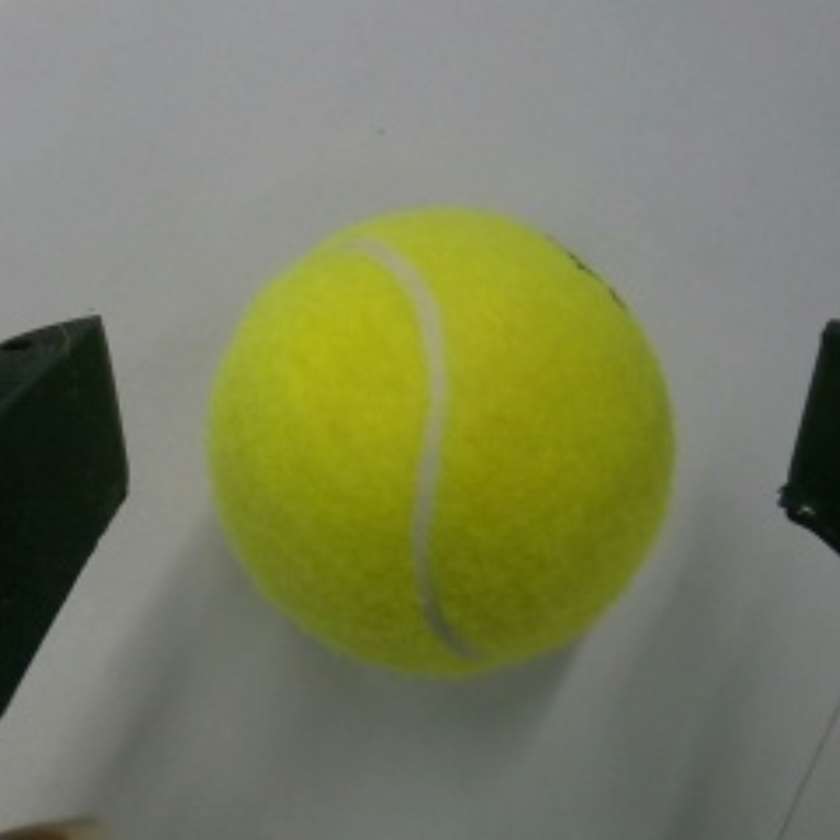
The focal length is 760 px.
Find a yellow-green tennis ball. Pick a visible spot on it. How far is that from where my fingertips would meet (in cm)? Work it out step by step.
Where the fingertips would meet: at (443, 387), depth ≈ 10.8 cm
Yellow-green tennis ball: at (442, 418), depth ≈ 8.1 cm
Forward = object depth − fingertip depth = 8.1 − 10.8 = -2.7 cm
Right of the fingertips ≈ -0.1 cm
Down from the fingertips ≈ 0.4 cm
Total distance = √(forward² + right² + down²) = √((-2.7)² + (-0.1)² + 0.4²) = 2.7 cm
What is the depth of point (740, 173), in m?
0.169
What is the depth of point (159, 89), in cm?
16.0
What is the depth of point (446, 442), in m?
0.081
